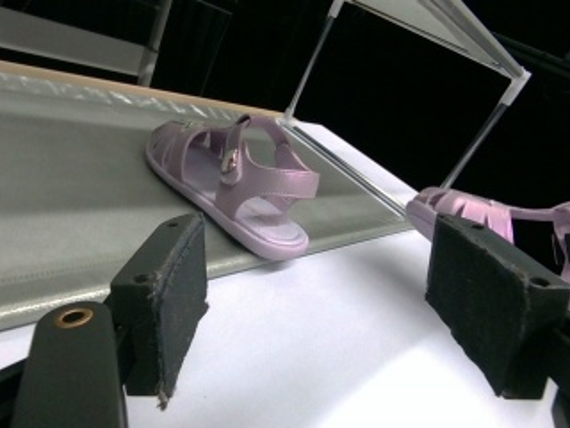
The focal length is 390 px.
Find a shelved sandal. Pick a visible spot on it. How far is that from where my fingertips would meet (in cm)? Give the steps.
Where the fingertips would meet: pixel (320, 236), depth: about 11.2 cm
Shelved sandal: pixel (246, 191), depth: about 24.9 cm
Forward = object depth - fingertip depth = 24.9 - 11.2 = 13.7 cm
Right of the fingertips: about -3.4 cm
Down from the fingertips: about -2.1 cm
Total distance = sqrt(forward^2 + right^2 + down^2) = sqrt(13.7^2 + (-3.4)^2 + (-2.1)^2) = 14.3 cm
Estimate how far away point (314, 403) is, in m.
0.188
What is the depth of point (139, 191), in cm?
27.7
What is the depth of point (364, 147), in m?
1.485
